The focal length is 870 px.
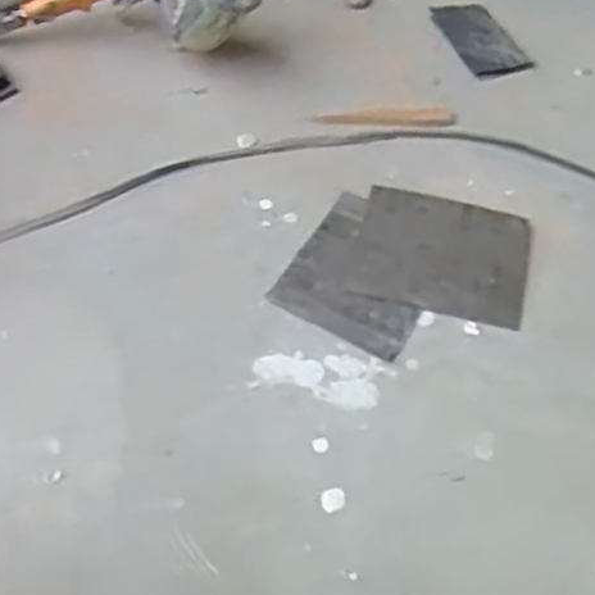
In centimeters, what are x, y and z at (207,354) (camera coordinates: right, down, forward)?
(-7.0, 4.3, 68.2)

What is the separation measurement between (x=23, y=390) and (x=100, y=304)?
3.63 inches

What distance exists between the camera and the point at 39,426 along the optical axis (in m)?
0.636

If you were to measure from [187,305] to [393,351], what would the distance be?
16.6 cm

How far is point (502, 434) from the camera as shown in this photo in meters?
0.655

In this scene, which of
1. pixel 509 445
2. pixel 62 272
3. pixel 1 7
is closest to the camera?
pixel 509 445

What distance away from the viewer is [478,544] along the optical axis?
0.607 meters

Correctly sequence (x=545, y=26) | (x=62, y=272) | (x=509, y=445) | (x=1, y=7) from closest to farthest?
1. (x=509, y=445)
2. (x=62, y=272)
3. (x=1, y=7)
4. (x=545, y=26)

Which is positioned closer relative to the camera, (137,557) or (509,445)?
(137,557)

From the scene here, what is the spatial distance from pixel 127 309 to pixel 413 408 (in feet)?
0.772

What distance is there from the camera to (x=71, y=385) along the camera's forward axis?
2.161ft

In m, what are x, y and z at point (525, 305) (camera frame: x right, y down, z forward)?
(0.184, 0.005, 0.724)

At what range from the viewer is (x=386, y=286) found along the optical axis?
0.729 m

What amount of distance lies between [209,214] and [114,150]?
0.382 ft

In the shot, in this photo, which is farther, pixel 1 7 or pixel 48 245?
pixel 1 7

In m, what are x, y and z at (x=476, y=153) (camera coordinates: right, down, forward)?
(0.170, -0.138, 0.830)

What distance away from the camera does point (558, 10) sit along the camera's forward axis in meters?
0.955

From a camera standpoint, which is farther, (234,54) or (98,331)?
(234,54)

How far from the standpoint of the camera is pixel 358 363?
0.686 metres

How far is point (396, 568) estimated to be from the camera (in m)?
0.599

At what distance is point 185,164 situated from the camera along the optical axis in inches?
31.28

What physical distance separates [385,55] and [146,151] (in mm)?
291

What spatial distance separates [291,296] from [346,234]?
0.272ft
